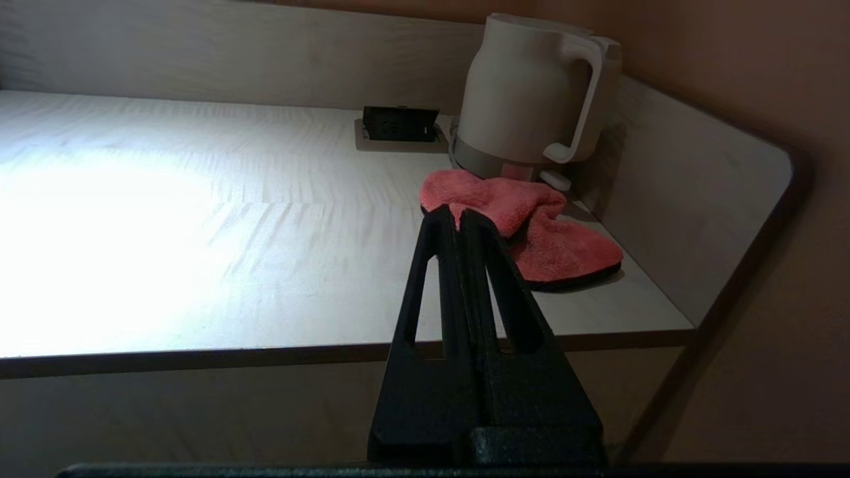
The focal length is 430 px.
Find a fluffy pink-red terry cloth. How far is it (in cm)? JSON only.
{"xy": [565, 254], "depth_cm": 39.3}
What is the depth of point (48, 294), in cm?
31.3
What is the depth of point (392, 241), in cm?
42.0
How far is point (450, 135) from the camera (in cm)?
65.1
